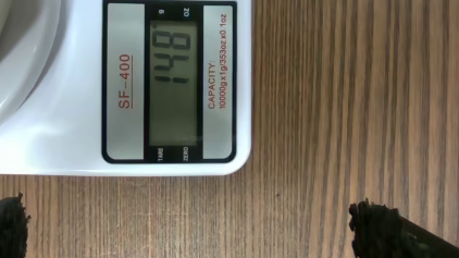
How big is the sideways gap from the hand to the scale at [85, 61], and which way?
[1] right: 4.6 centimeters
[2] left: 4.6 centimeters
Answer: [2] left: 4.6 centimeters
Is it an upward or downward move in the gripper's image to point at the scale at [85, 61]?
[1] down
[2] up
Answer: [2] up
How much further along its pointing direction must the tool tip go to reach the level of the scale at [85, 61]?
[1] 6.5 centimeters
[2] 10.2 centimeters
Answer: [1] 6.5 centimeters
